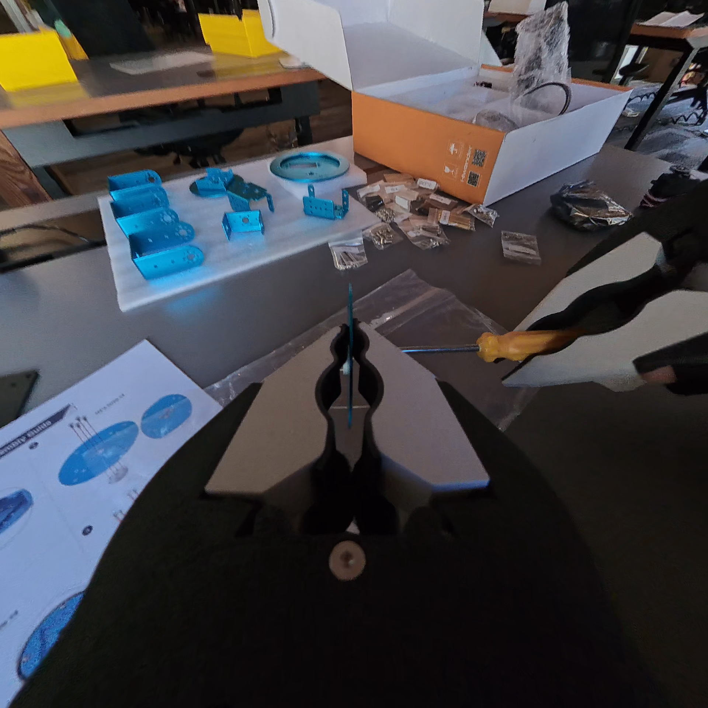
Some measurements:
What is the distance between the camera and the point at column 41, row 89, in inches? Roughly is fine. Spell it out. Thirty-four inches
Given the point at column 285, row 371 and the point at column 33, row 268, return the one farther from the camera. The point at column 33, row 268
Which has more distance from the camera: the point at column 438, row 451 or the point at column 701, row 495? The point at column 701, row 495
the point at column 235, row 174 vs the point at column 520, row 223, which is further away The point at column 235, row 174
